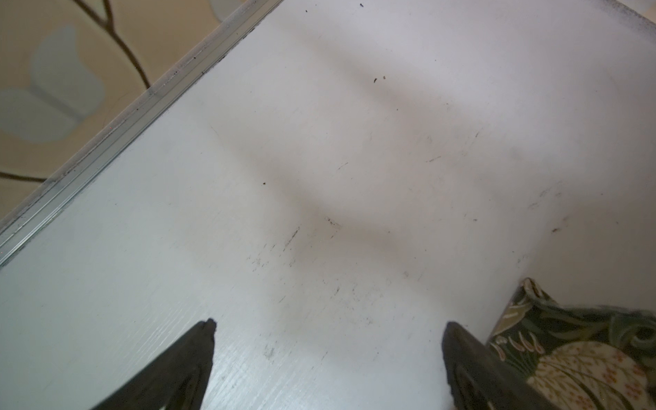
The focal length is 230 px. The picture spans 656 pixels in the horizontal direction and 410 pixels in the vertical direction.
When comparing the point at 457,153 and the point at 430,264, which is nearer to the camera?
the point at 430,264

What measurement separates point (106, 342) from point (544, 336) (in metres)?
0.29

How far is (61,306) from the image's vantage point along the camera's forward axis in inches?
6.26

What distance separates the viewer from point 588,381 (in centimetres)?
12.3

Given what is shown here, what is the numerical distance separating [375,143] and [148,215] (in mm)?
186

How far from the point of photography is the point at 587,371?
12.6 cm

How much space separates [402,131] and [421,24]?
0.385 ft

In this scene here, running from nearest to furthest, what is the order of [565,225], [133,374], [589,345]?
1. [589,345]
2. [133,374]
3. [565,225]

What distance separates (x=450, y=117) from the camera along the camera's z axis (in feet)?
0.68

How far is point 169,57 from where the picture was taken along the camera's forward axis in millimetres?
244

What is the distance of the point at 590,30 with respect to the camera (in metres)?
0.24

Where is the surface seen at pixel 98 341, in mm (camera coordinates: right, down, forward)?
(-153, 85, 156)

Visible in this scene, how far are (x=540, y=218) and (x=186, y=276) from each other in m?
0.28

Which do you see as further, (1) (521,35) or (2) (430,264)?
(1) (521,35)

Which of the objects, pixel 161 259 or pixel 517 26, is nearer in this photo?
pixel 161 259

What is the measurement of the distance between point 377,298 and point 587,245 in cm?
17.8

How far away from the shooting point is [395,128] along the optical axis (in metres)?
0.20

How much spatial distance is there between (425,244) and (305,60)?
185 millimetres

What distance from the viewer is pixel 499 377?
0.219ft

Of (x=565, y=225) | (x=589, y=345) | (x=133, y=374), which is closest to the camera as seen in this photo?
(x=589, y=345)

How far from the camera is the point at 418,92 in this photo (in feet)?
0.70

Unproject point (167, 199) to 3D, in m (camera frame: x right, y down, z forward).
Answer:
(-0.124, -0.004, 0.179)

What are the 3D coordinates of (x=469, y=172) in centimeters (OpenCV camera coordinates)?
(12.1, -2.6, 19.7)
